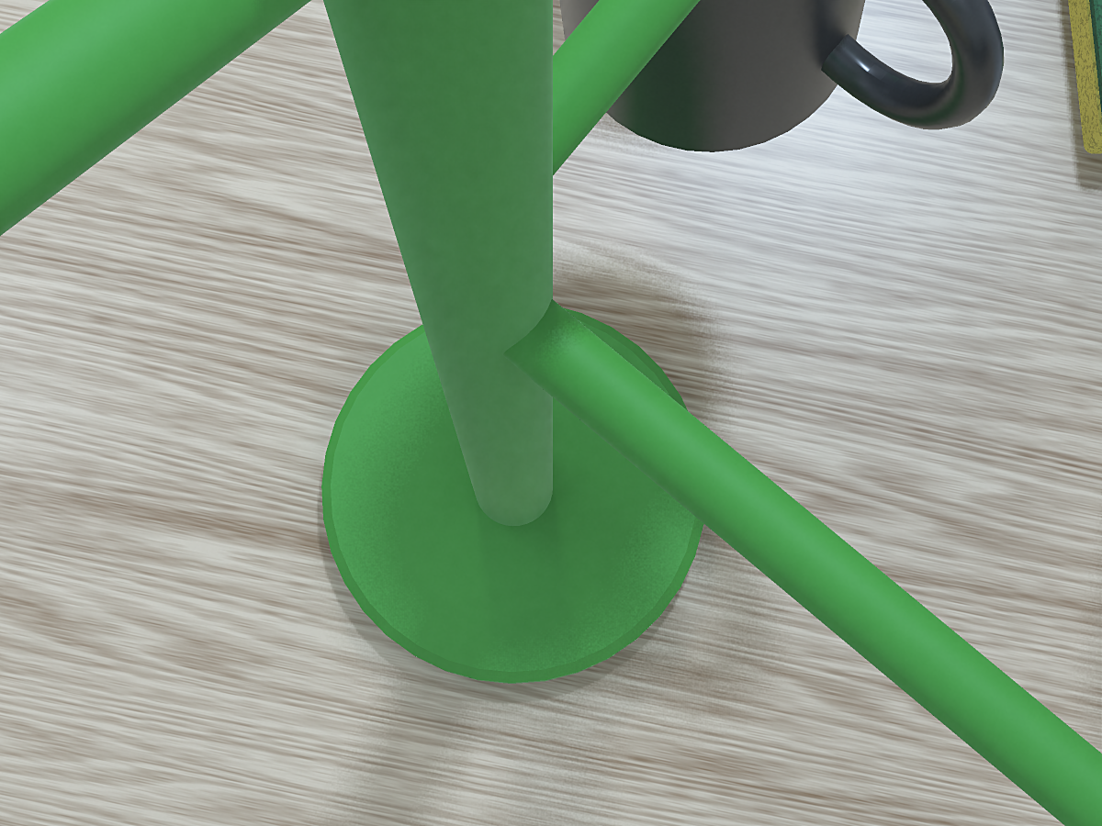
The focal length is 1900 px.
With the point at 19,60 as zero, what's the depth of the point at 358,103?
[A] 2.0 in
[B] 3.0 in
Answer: [B] 3.0 in
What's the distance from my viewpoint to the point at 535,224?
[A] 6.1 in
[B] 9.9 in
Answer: [B] 9.9 in
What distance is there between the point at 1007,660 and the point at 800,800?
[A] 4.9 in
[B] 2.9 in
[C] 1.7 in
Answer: [B] 2.9 in
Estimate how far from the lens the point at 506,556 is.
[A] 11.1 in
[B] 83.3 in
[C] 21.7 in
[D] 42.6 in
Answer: [C] 21.7 in
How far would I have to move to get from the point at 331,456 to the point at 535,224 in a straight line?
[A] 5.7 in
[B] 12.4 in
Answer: [B] 12.4 in
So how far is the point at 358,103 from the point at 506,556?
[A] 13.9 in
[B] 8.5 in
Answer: [A] 13.9 in
